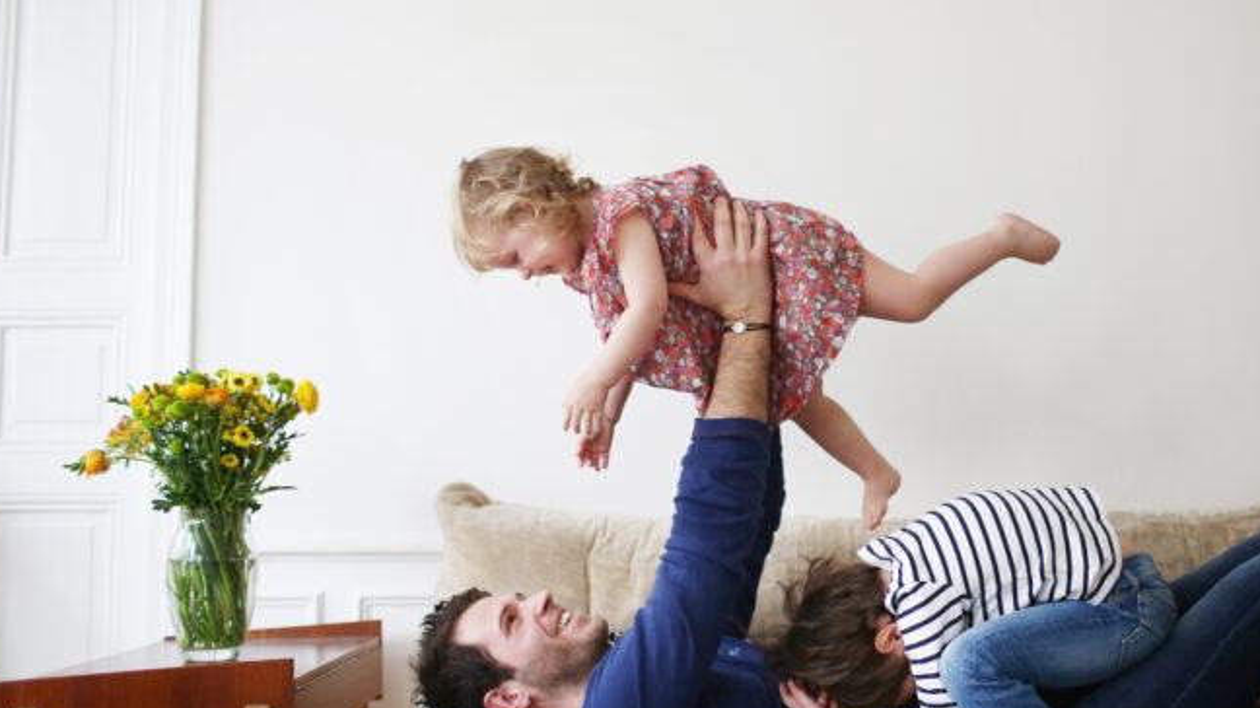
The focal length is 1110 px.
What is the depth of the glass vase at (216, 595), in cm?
176.4
